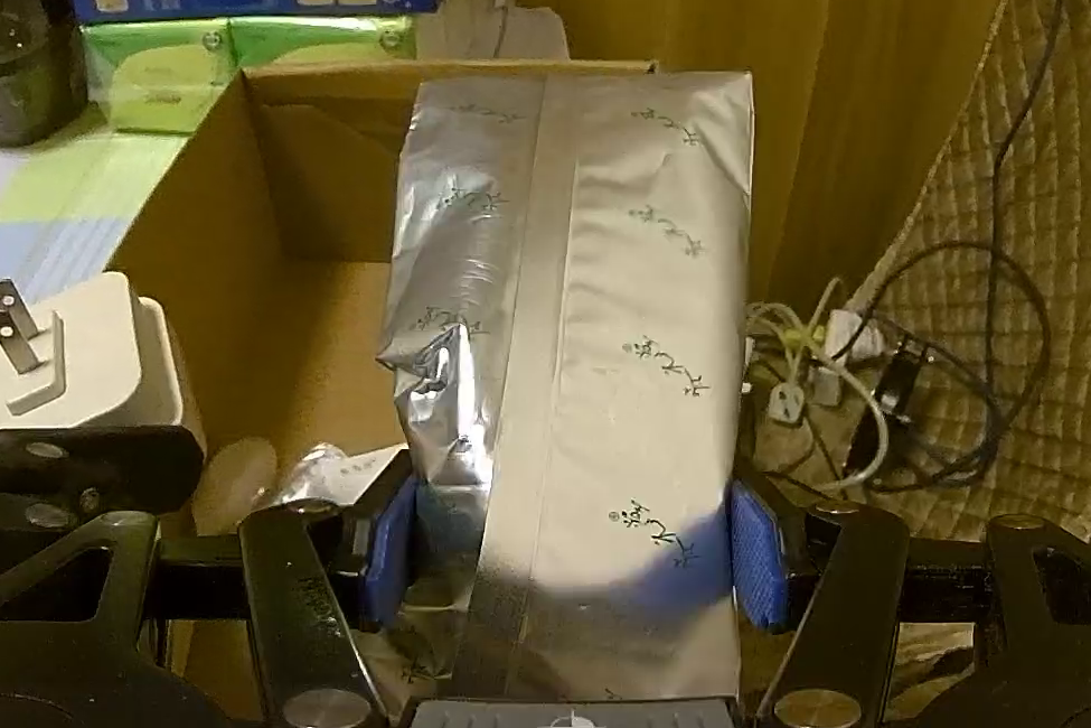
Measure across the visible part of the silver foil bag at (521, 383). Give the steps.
Physical size ~ 5.3 cm
Opposite edges: (395, 380), (738, 389)
Size in pixels = sqrt((738 - 395)**2 + (389 - 380)**2) = 343 px
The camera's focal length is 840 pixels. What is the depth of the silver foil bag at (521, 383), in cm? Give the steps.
Depth = focal length * physical size / size in pixels = 840 * 5.3 / 343 = 13.0 cm
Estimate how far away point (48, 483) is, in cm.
11.5
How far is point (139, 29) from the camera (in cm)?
50.3
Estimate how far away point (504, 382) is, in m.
0.125
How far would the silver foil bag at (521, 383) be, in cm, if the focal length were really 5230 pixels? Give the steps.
Depth = focal length * physical size / size in pixels = 5230 * 5.3 / 343 = 80.8 cm
